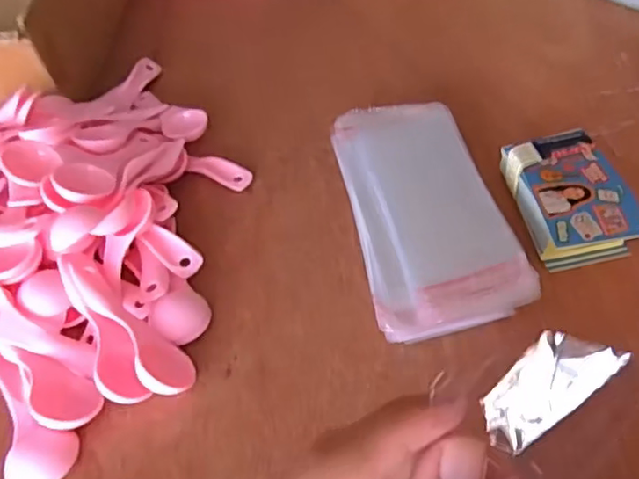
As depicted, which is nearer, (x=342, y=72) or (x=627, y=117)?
(x=627, y=117)

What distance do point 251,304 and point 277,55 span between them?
0.304m

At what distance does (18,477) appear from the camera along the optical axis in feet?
1.167

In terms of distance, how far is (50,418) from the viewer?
359 mm

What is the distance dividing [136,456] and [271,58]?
395 mm

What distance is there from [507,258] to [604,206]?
0.074 metres

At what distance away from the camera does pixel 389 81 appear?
553mm

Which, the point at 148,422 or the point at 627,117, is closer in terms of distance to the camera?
the point at 148,422

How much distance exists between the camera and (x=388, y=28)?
1.993 feet

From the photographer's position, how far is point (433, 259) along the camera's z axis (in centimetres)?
38.0

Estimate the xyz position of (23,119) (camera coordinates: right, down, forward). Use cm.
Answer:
(-22.2, -9.4, 50.4)

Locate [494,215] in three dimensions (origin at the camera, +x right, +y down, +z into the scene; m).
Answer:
(0.120, -0.016, 0.390)

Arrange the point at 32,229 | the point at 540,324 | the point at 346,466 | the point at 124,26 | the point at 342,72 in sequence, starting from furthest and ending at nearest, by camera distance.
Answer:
the point at 124,26, the point at 342,72, the point at 32,229, the point at 540,324, the point at 346,466

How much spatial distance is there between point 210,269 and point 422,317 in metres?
0.156

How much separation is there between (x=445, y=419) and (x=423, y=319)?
205 millimetres

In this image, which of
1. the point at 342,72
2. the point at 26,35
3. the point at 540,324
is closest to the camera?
the point at 540,324

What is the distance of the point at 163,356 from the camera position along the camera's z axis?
37.3 centimetres

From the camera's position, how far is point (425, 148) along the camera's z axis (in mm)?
444

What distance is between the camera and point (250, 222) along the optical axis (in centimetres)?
46.0

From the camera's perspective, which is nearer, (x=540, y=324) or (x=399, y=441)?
(x=399, y=441)

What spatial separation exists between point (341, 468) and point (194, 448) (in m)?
0.231

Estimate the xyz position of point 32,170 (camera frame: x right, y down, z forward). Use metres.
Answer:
(-0.187, -0.047, 0.437)

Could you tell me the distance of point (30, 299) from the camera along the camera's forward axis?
1.333ft
